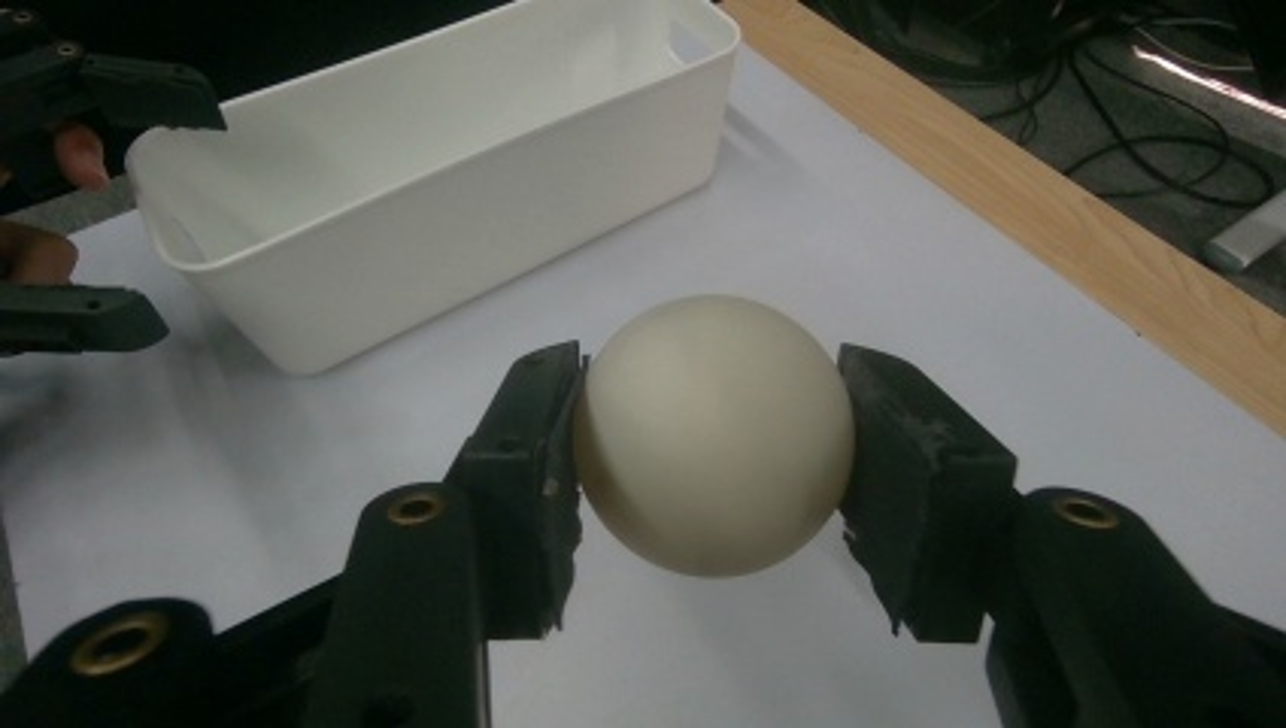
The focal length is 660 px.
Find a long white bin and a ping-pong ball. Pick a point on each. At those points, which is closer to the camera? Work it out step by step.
Long white bin: pixel (304, 201), depth ≈ 34.8 cm
Ping-pong ball: pixel (717, 435), depth ≈ 7.2 cm
Compare the depths: 7.2 < 34.8
Answer: ping-pong ball
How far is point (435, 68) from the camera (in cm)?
33.8
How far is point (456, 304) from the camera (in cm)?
34.3
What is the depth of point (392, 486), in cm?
29.9
